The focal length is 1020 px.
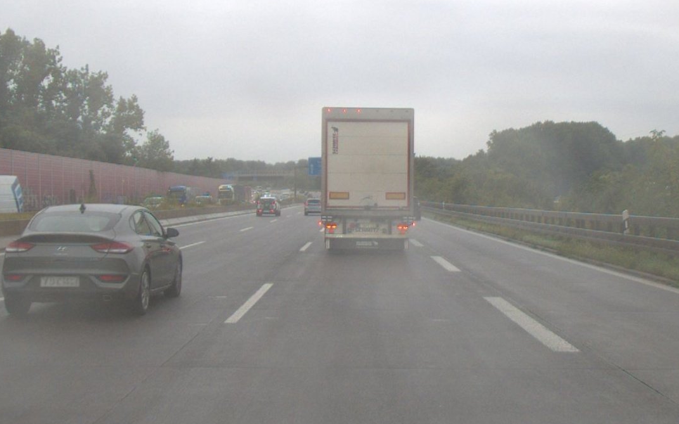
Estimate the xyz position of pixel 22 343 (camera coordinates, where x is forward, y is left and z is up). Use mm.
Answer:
(11258, 3434, -1364)

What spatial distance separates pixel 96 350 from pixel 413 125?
17.8 metres

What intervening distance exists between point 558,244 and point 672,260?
33.2 feet

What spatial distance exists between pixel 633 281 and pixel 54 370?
13.0 meters

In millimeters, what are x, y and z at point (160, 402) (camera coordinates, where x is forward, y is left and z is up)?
(7817, 1356, -1375)

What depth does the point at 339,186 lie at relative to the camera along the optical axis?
91.1ft

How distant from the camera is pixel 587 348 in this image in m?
10.6

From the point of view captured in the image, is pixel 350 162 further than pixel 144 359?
Yes

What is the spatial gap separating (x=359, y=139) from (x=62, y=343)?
17.2 meters

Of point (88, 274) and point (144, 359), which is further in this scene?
point (88, 274)

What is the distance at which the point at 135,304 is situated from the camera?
40.8ft

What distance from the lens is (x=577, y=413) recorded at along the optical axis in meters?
7.41

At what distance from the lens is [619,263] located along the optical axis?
2369 cm

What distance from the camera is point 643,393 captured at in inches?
324

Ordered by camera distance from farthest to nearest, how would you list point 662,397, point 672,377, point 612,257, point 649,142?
1. point 649,142
2. point 612,257
3. point 672,377
4. point 662,397

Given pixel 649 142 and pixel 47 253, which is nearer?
pixel 47 253

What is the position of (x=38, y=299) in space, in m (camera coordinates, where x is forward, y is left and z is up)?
(11.31, 3.28, -0.91)

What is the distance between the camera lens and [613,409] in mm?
7616

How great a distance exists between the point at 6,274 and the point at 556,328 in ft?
20.9

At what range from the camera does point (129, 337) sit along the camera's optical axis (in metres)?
11.5

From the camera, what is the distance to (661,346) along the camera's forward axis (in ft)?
35.8

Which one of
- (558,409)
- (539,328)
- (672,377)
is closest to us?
(558,409)

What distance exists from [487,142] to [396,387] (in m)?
19.4
